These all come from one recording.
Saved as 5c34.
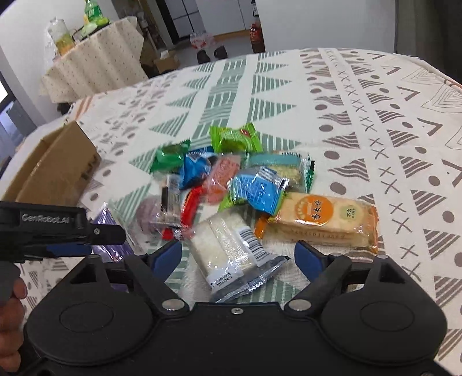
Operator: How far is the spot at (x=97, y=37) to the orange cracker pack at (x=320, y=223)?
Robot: 1.003 m
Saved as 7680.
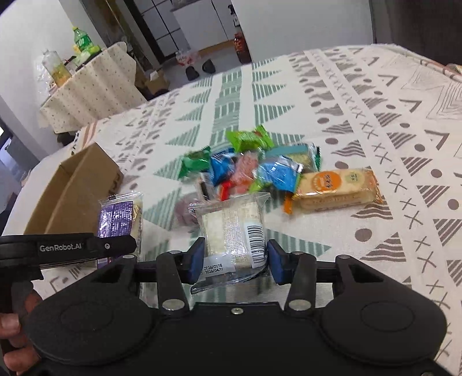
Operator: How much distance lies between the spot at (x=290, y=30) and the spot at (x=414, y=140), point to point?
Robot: 1.338 m
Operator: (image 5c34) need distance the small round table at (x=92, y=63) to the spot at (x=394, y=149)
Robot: 1.022 m
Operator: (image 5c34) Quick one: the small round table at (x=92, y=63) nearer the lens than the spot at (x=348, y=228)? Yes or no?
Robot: No
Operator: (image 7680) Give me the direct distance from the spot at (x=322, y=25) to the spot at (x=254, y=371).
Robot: 1.613 m
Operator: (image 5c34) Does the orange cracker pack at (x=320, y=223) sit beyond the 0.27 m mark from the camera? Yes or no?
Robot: No
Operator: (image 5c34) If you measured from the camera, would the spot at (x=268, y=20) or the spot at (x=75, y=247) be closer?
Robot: The spot at (x=75, y=247)
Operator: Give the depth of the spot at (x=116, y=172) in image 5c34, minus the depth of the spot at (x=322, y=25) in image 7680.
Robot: -0.736 m
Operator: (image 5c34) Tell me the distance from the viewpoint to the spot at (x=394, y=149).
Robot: 0.202 m
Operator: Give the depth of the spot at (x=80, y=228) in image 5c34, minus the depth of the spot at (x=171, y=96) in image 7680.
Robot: -0.440 m
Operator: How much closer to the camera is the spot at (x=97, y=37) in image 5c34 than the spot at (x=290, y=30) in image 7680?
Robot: 0.534 m
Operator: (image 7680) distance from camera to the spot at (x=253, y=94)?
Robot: 0.409 m
